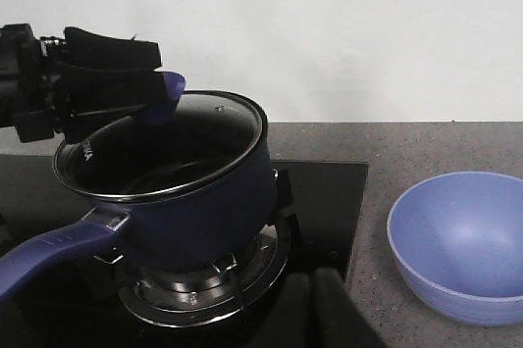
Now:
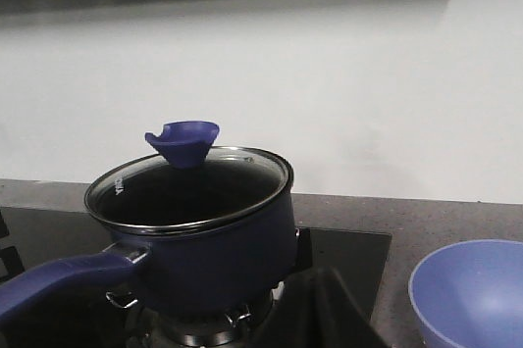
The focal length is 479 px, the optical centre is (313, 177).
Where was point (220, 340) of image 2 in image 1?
[210, 284]
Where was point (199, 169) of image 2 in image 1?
[170, 124]
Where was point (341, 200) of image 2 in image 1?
[317, 127]
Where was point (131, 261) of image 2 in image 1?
[112, 228]
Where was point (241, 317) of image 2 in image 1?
[228, 268]
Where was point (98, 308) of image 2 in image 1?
[86, 266]
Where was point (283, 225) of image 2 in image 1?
[261, 176]
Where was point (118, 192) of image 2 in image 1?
[87, 157]
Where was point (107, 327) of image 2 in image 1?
[98, 281]
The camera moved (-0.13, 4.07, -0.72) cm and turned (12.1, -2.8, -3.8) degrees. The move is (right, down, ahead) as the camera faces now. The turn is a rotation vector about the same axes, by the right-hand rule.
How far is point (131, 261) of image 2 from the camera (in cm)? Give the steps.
Match in image 1: (112, 228)
Lens distortion: small
Corrected for the turn = (112, 228) rotated by (-12.1, 2.8, 3.8) degrees = (125, 319)
Disparity in y = 319 − 261 = 58 px
Pixels from centre = 319 − 177 = 142 px
Depth = (focal length × move down − pixels from centre × move ahead) ÷ disparity = (479 × 4.07 − 142 × (-0.72)) ÷ 58 = (1949.53 − (-102.24)) ÷ 58 = 2051.77 ÷ 58 = 35.4 cm
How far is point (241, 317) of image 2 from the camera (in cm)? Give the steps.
Match in image 1: (228, 268)
Lens distortion: small
Corrected for the turn = (228, 268) rotated by (-12.1, 2.8, 3.8) degrees = (238, 372)
Disparity in y = 372 − 317 = 55 px
Pixels from centre = 372 − 177 = 195 px
Depth = (focal length × move down − pixels from centre × move ahead) ÷ disparity = (479 × 4.07 − 195 × (-0.72)) ÷ 55 = (1949.53 − (-140.4)) ÷ 55 = 2089.93 ÷ 55 = 38.0 cm
